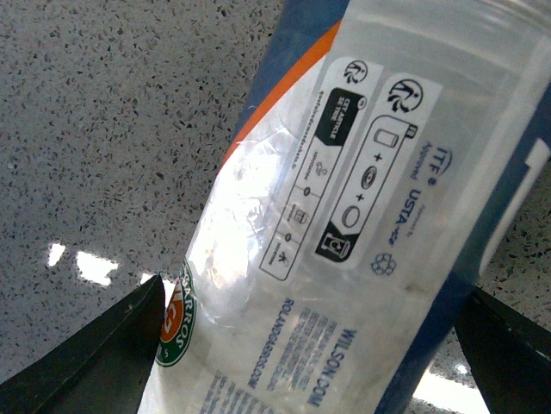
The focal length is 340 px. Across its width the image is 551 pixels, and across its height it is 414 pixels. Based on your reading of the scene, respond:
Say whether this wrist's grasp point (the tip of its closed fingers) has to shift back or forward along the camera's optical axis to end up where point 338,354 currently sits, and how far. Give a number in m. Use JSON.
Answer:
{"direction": "back", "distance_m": 0.031}

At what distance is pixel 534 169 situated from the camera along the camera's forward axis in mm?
68

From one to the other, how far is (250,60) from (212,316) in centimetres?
9.8

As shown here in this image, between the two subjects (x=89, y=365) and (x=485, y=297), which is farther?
(x=485, y=297)

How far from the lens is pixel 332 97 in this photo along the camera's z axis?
6.7 cm

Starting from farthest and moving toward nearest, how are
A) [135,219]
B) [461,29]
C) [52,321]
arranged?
[52,321], [135,219], [461,29]

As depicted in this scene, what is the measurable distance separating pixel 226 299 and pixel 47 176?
0.139 m

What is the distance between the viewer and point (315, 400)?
0.233 feet

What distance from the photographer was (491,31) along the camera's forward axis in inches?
2.41

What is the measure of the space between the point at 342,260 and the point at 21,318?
0.658ft

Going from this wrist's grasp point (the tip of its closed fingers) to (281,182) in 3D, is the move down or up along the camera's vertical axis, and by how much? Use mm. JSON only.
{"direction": "up", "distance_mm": 28}

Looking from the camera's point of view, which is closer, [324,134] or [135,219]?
[324,134]

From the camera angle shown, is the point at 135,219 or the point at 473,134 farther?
the point at 135,219

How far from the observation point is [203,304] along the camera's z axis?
8.1cm

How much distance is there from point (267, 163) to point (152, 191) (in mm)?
94

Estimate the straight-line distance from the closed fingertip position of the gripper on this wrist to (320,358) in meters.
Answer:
0.031

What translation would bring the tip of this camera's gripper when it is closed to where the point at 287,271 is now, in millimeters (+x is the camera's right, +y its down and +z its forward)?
(-6, -10, -29)

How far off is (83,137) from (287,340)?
0.140 m

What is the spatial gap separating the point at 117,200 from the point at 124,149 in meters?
0.024

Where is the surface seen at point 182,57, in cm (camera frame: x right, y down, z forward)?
(-3.9, -6.3, 14.0)

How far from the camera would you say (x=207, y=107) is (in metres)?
0.140

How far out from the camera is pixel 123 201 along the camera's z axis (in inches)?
6.17

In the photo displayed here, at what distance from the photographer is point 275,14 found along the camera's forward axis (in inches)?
4.97

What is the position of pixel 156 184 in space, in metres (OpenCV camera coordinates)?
(-0.053, -0.012, 0.151)

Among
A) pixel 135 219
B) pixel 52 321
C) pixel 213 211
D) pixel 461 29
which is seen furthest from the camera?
pixel 52 321

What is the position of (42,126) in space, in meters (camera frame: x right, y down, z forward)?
(-0.112, -0.041, 0.163)

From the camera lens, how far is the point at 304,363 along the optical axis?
7.1 centimetres
